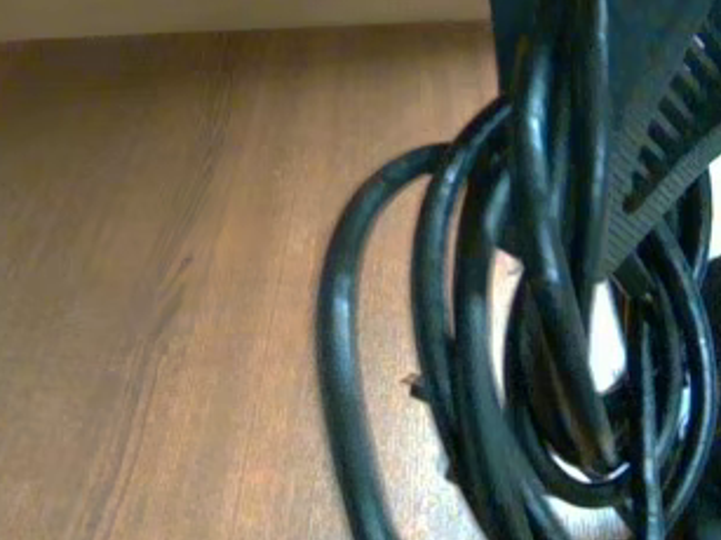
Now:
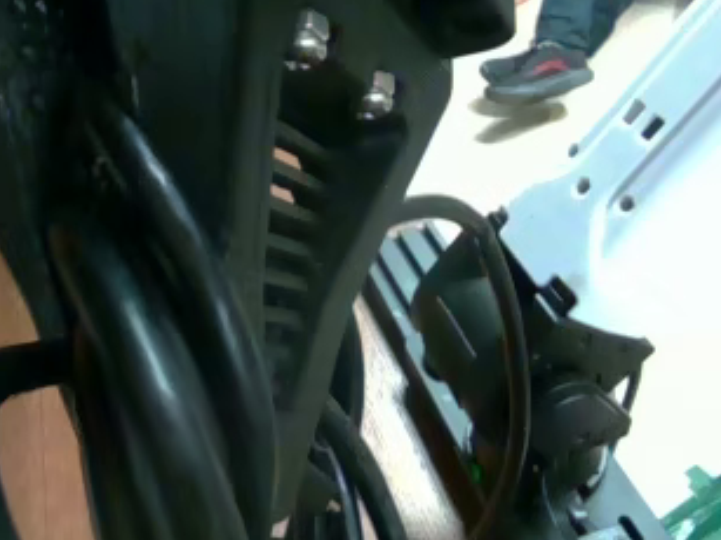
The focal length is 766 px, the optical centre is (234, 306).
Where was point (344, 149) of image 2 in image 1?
moved
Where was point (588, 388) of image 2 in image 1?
out of view
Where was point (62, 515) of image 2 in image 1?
[278, 363]
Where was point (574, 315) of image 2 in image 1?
out of view
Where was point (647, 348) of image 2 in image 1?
out of view
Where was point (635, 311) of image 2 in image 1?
out of view
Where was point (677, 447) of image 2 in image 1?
out of view
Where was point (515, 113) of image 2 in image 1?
out of view
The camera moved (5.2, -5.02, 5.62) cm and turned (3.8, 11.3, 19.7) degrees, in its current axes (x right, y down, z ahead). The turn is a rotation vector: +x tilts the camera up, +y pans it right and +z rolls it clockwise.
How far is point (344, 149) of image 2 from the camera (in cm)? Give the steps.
Same point in image 1: it moved, so can't triangulate
Depth ≈ 11.6 cm
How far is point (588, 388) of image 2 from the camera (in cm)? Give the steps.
Same point in image 1: out of view, so can't triangulate
Depth ≈ 30.3 cm
